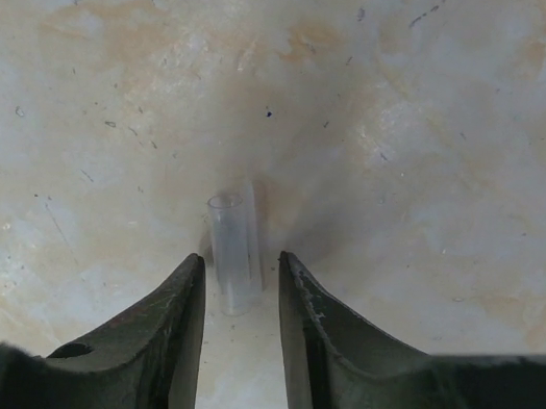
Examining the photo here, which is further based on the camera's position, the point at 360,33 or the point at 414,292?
the point at 414,292

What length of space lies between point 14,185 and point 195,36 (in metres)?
0.08

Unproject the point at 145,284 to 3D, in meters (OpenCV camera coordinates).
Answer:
(-0.045, 0.028, 0.159)

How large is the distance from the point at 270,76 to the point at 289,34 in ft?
0.04

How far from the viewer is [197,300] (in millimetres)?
130

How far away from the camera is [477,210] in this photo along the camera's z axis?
5.51 inches

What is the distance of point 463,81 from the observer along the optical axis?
0.12m

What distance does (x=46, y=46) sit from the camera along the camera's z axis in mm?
126

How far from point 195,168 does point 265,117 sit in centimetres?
2.7

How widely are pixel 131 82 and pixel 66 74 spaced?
0.02 metres

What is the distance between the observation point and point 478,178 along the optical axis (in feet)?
0.45

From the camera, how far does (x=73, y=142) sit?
137 millimetres

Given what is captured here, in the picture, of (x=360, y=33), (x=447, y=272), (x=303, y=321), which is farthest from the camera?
(x=447, y=272)

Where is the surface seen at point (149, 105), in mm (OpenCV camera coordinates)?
(-37, -29, 131)

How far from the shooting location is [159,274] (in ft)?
0.51

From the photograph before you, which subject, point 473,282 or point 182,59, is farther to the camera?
point 473,282

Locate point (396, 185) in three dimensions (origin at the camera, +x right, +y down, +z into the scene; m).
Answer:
(0.037, -0.006, 0.138)

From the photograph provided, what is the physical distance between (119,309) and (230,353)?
0.04m

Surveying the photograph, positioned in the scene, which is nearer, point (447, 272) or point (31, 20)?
point (31, 20)

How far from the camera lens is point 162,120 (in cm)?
13.3

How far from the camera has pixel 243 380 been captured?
6.88 inches

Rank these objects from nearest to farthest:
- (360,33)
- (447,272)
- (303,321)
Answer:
1. (303,321)
2. (360,33)
3. (447,272)

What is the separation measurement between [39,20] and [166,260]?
0.272 feet
